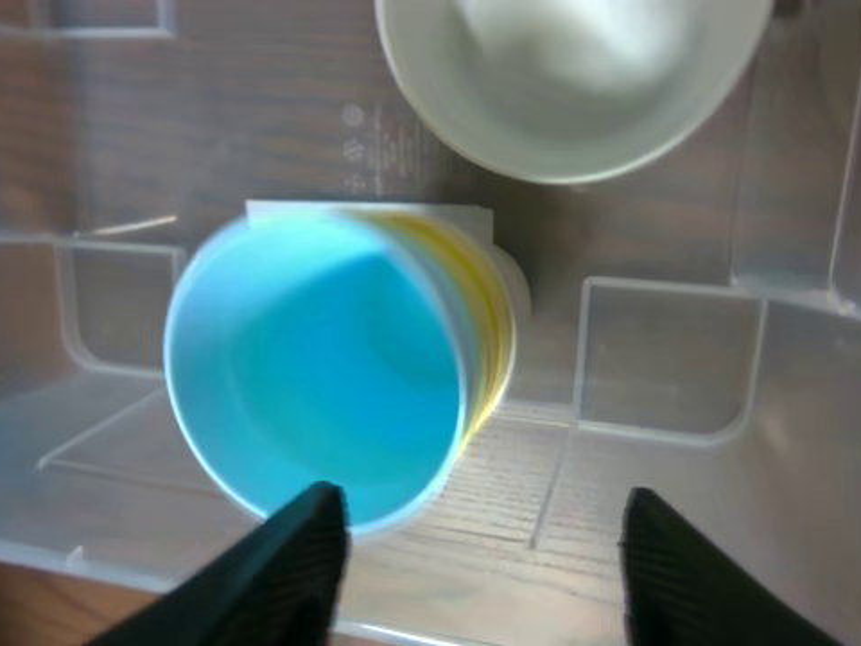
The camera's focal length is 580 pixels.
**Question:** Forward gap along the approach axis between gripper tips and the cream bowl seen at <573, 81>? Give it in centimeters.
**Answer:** It's 17.9 cm.

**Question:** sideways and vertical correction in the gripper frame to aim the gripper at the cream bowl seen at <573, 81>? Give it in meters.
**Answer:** Go 0.037 m to the right and 0.062 m up.

